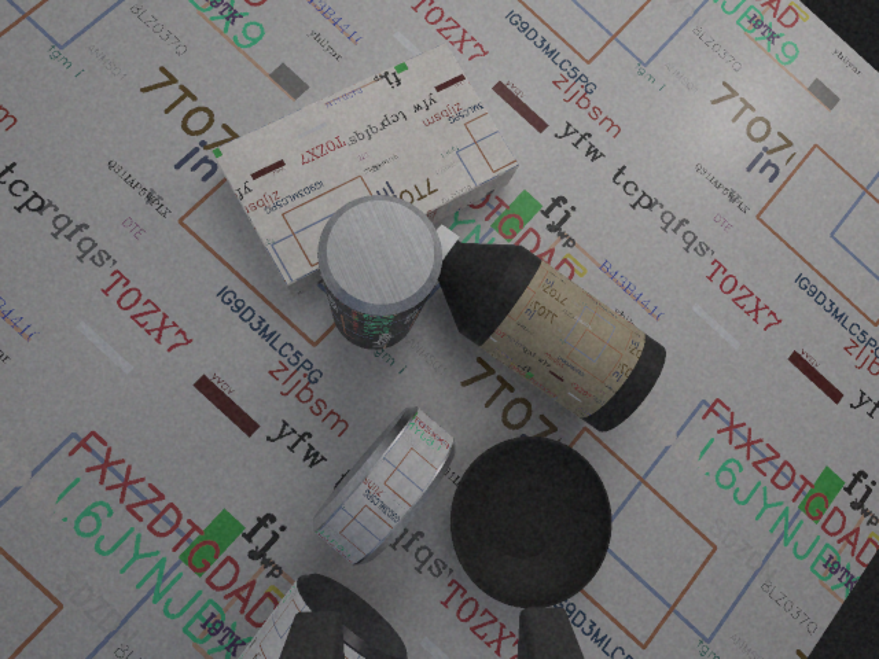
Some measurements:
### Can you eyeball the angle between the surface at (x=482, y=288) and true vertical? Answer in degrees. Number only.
52

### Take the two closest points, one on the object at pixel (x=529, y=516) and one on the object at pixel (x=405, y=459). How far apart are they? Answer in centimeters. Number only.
1.7

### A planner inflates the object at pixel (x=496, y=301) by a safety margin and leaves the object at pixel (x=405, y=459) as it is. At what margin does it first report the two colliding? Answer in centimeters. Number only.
5.2

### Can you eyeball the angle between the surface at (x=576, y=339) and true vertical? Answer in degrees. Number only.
81

